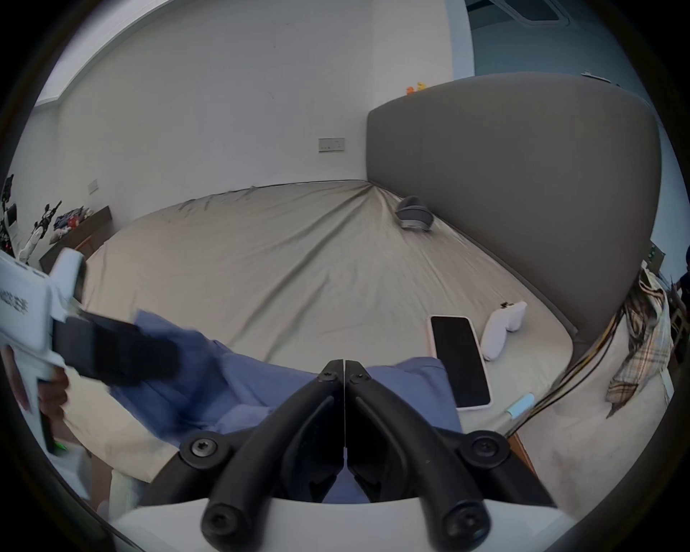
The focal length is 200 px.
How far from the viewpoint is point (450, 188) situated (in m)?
0.558

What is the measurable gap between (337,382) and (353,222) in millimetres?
586

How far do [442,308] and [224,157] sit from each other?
1518mm

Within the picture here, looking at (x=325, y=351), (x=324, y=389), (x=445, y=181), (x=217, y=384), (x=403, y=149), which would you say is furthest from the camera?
(x=403, y=149)

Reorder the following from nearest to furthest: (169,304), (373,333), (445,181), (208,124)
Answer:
(373,333)
(169,304)
(445,181)
(208,124)

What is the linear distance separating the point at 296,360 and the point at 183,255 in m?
0.516

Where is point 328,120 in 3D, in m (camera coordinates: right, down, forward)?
(-0.112, -1.039, 1.107)

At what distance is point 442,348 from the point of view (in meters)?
0.250

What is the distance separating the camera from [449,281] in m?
0.377

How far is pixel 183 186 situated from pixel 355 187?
48.94 inches

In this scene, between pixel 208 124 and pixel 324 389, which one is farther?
pixel 208 124

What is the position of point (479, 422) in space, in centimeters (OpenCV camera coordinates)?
(15.6, 17.0, 16.2)

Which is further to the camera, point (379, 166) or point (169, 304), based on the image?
point (379, 166)

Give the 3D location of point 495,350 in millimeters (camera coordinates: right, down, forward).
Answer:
(216, 108, 229)

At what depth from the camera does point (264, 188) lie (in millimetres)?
1202

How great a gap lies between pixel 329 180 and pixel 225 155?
767mm

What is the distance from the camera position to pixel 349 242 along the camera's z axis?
51.5 centimetres

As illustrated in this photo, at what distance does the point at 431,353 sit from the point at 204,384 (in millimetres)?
283

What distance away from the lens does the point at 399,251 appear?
47.6cm

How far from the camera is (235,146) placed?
106.0cm

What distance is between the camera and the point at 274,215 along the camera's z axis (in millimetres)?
720

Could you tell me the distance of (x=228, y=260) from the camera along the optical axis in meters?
0.457

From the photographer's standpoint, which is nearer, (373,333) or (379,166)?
(373,333)
